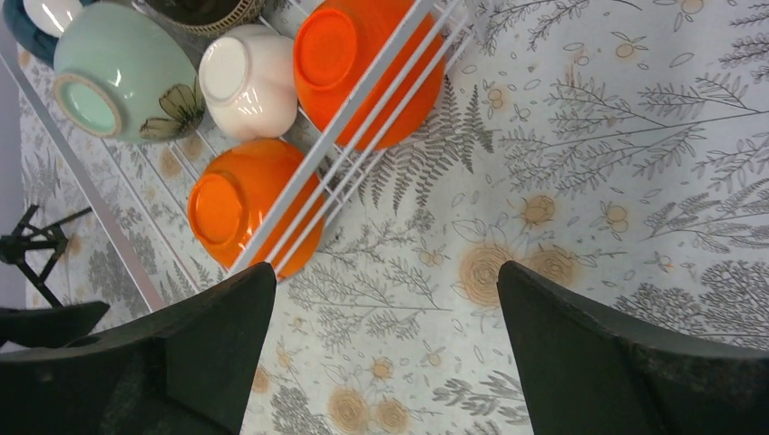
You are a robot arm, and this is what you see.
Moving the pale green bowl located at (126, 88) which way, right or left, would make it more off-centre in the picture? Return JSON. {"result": "left"}
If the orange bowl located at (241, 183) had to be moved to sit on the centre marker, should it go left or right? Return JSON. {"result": "right"}
